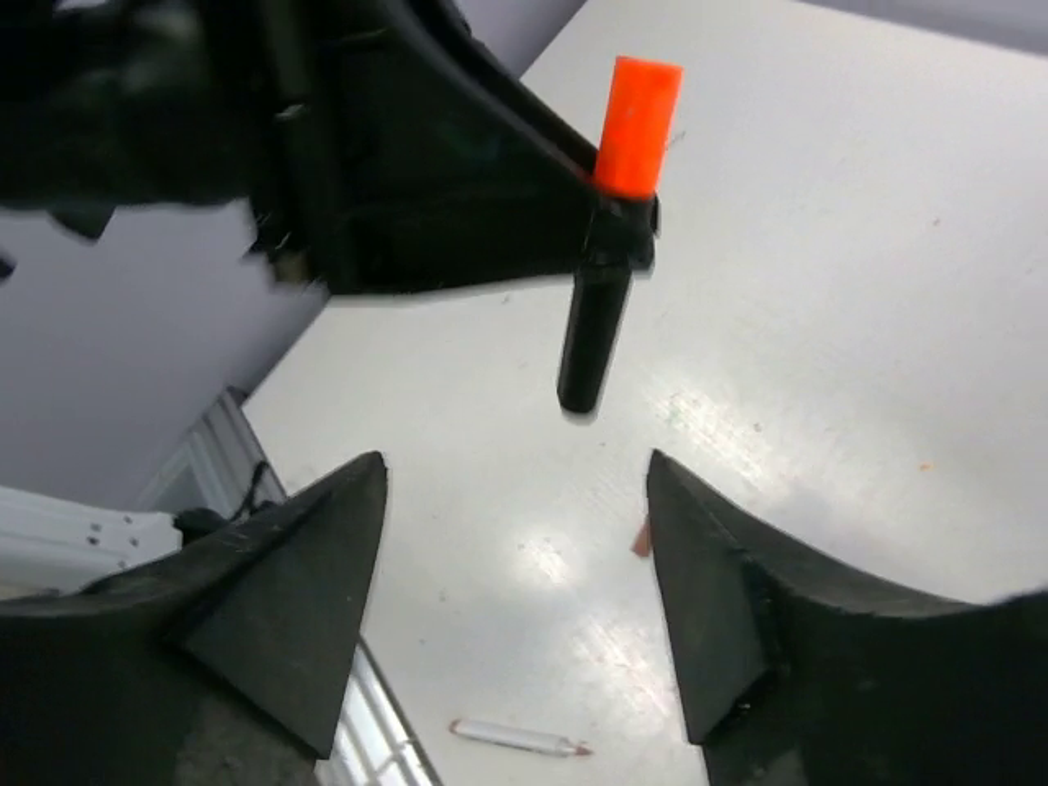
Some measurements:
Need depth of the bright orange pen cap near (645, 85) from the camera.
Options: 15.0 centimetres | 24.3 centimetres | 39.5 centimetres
15.0 centimetres
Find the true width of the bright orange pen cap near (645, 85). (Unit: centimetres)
1.5 centimetres
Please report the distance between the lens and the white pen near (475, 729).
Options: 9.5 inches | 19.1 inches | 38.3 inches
19.1 inches
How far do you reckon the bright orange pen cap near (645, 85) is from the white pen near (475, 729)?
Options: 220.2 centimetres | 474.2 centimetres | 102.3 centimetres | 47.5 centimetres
47.5 centimetres
